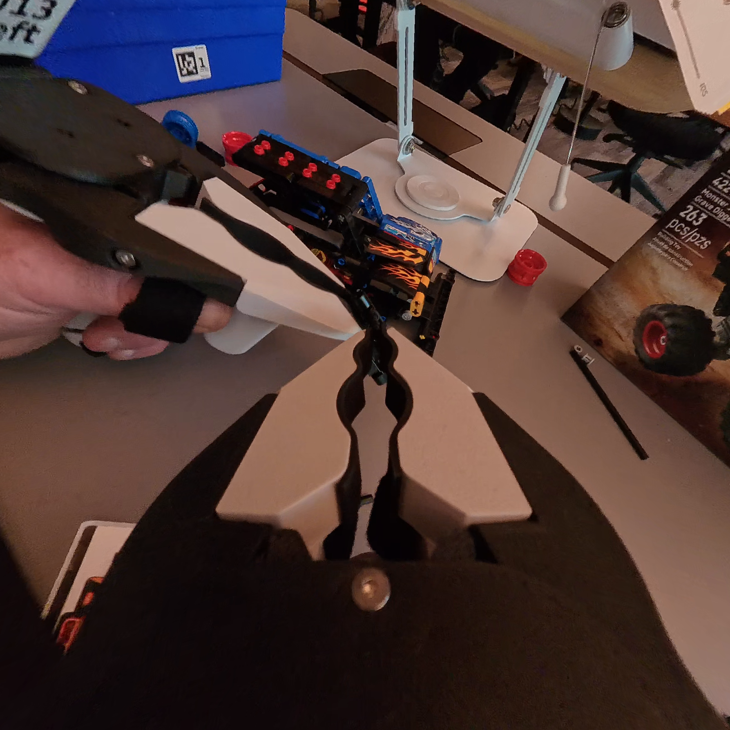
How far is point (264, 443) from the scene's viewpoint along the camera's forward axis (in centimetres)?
7.9

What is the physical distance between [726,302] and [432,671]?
0.286m

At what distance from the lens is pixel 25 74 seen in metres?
0.121

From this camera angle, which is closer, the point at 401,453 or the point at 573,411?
the point at 401,453

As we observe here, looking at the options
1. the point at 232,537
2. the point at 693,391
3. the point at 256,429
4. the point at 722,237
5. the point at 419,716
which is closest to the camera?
the point at 419,716

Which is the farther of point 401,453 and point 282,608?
point 401,453

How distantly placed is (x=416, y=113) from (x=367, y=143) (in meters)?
0.140

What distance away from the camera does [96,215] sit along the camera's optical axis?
10.7 centimetres

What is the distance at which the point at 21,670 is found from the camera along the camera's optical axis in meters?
0.129

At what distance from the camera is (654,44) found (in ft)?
0.583

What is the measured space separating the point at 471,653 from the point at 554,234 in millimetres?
434

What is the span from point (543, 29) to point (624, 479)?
0.292 m

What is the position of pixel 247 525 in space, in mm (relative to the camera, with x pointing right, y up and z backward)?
(-22, -30, -63)

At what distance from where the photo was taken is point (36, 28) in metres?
0.114

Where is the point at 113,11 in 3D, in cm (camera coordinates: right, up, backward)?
(-23.1, 32.6, -30.6)

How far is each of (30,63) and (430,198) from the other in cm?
30.5

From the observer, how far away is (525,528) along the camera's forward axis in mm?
61

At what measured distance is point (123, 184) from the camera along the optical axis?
12.1 cm

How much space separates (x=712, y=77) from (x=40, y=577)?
1.227ft

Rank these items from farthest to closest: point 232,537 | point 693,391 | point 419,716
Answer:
point 693,391
point 232,537
point 419,716

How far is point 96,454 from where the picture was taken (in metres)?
0.183

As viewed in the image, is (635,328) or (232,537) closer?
(232,537)

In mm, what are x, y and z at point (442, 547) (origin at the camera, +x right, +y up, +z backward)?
(14, -32, -59)
